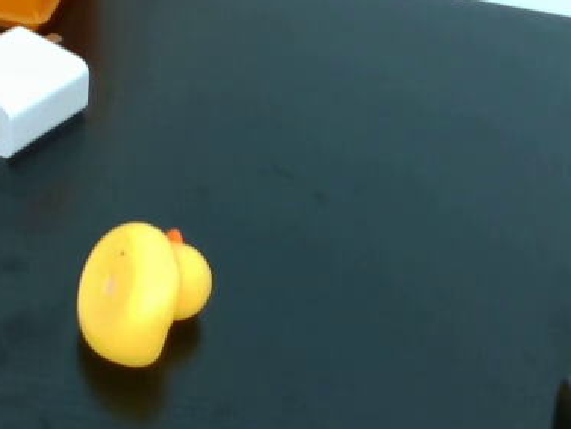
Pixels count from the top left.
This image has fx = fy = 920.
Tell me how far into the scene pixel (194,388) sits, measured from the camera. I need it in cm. Around 34.3 centimetres
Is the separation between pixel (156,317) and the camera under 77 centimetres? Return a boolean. True
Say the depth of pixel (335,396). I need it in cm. Around 35.3 centimetres
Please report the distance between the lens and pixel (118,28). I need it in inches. Around 20.1 inches
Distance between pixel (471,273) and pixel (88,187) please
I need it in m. Around 0.177 metres
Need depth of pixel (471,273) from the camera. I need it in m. Around 0.418 metres
